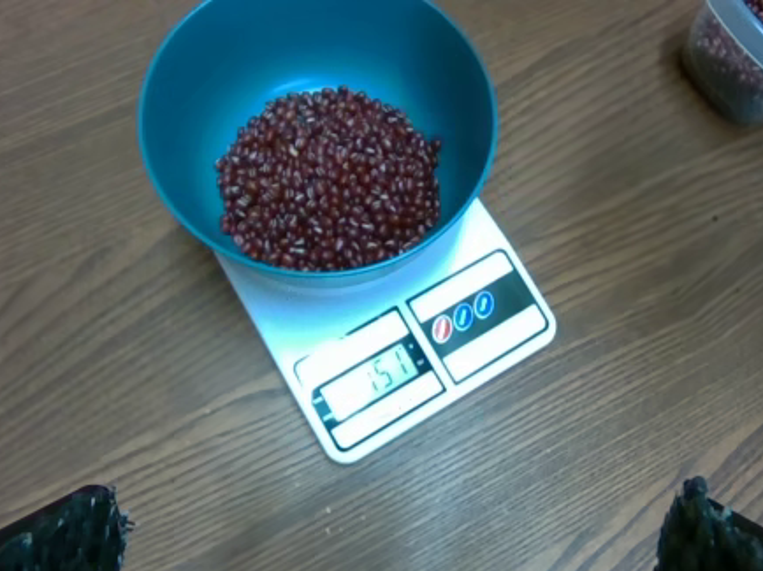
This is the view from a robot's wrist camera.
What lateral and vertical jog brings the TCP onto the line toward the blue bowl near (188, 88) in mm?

left: 109 mm / up: 50 mm

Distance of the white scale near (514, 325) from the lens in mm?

approx. 332 mm

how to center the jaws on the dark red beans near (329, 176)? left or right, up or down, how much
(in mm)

left: 39 mm / up: 5 mm

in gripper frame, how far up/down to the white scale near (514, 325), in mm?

down: 78 mm

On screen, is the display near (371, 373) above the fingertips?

yes

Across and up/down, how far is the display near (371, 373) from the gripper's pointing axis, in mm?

left: 16 mm / down: 95 mm

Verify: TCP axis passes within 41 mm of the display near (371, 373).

no

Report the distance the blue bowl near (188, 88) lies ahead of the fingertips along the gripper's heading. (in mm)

approx. 243 mm

